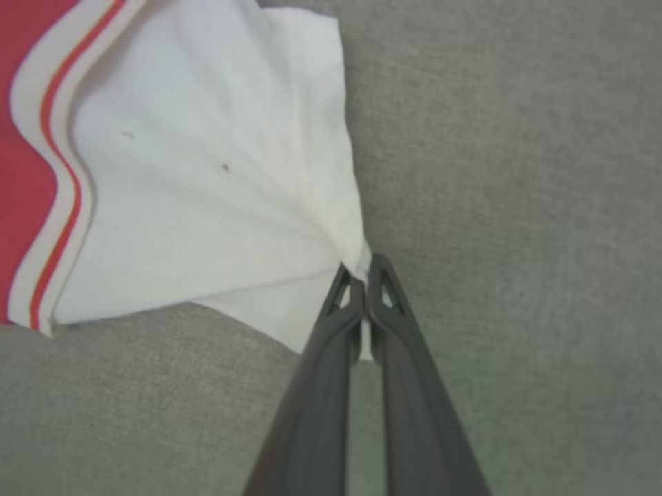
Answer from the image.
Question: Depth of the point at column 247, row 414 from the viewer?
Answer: 5.0 in

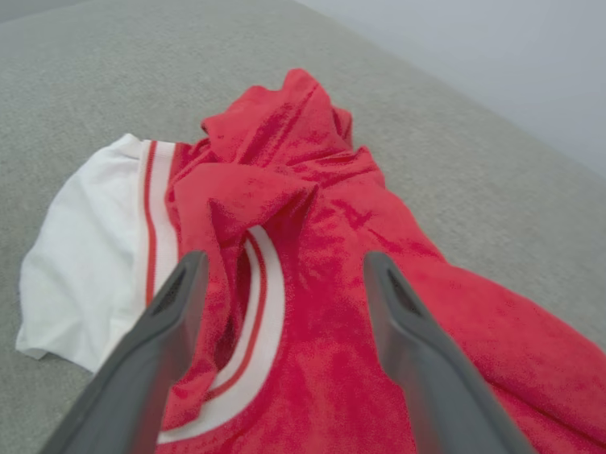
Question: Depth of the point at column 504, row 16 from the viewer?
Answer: 17.7 in

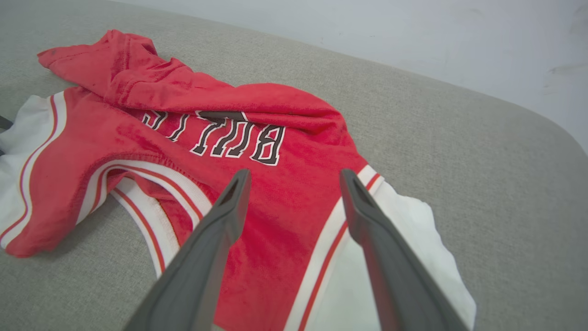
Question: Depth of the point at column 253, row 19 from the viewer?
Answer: 21.9 in

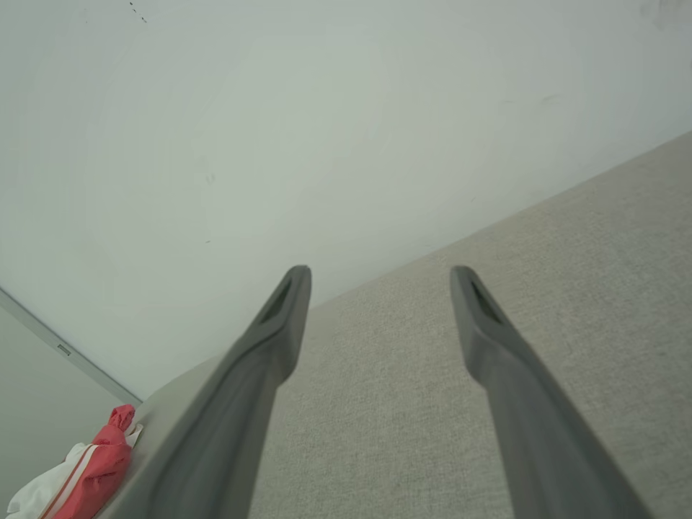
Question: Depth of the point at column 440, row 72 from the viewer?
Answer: 20.1 in

